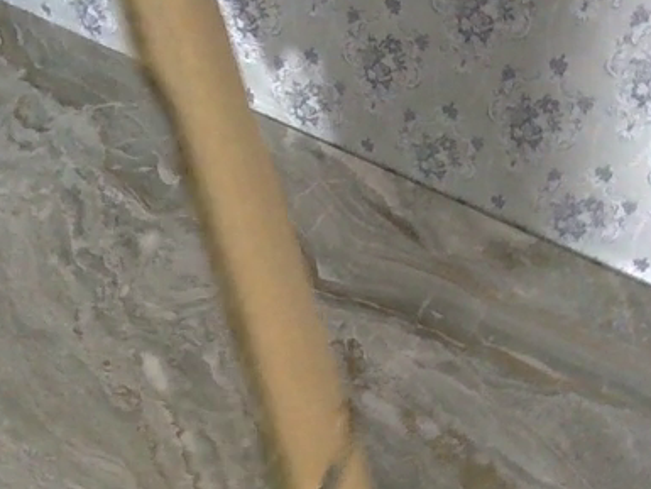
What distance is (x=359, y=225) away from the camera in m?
0.531

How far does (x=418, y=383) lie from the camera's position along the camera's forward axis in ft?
1.483

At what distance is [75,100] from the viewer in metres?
0.594

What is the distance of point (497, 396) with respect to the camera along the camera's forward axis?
0.451m

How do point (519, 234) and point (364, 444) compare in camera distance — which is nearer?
point (364, 444)

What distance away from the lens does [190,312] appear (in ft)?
1.546

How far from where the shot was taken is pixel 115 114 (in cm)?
58.6

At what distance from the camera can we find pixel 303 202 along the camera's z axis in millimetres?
541

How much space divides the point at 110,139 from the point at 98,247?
115mm

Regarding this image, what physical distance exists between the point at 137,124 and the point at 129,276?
0.161 meters

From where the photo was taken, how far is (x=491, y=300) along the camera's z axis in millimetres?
498

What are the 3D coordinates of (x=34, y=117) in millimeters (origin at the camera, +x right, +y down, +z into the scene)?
(-256, -111, 577)

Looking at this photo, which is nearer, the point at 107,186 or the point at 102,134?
the point at 107,186

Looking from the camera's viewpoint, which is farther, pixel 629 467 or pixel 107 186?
pixel 107 186

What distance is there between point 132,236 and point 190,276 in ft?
0.198

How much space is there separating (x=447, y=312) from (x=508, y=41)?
18.7 centimetres

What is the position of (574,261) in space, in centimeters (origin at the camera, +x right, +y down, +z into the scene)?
(19.3, 1.4, 52.6)

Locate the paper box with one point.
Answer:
(235, 236)
